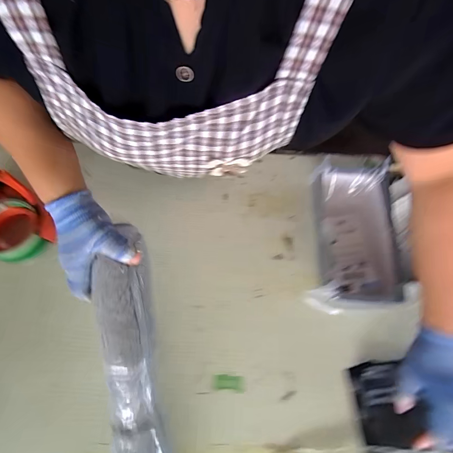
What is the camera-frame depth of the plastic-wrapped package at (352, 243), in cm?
47.9
